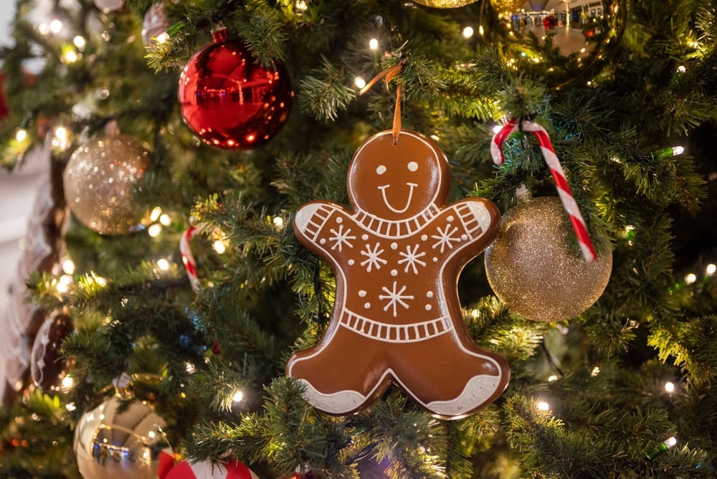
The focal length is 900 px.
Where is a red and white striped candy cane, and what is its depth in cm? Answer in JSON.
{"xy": [553, 171], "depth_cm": 55.9}
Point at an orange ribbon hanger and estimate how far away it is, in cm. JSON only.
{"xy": [388, 78], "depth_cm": 60.9}
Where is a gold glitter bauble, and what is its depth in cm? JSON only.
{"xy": [543, 264], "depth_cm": 58.5}
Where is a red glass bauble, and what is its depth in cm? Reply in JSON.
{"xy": [233, 95], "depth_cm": 65.8}
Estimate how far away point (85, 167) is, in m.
0.779
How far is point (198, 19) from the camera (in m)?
0.659
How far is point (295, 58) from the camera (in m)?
0.776
